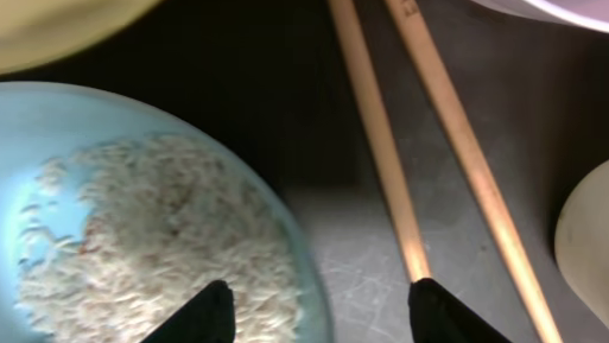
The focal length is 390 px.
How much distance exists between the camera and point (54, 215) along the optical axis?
122 mm

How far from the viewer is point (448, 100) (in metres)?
0.116

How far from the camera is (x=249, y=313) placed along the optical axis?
0.418 ft

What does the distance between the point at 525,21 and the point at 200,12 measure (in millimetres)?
99

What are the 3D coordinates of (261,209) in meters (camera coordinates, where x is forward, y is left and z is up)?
(0.122, 0.013, -0.012)

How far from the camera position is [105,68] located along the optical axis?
0.387 ft

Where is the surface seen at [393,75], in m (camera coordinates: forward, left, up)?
(0.116, -0.027, 0.029)

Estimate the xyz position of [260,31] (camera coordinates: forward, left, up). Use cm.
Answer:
(11.5, 1.3, 4.2)

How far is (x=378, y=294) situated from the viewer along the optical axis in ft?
0.441

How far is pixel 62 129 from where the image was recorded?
0.374 ft

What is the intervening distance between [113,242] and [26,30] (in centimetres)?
6.7

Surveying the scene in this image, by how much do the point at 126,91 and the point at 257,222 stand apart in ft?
0.186

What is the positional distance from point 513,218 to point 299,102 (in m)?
0.082

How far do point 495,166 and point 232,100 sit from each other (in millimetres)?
88

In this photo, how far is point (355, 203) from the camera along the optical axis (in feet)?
0.418

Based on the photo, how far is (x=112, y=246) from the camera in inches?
4.84

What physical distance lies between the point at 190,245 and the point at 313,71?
67 mm

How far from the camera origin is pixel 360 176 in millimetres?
125
